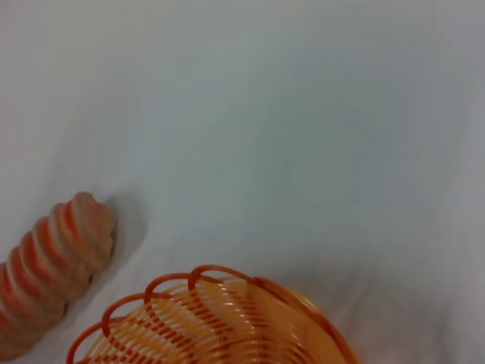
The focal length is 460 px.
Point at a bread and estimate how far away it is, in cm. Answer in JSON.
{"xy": [54, 262], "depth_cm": 32.2}
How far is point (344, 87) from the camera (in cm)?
29.2
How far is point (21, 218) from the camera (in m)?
0.43
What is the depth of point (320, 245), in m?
0.26
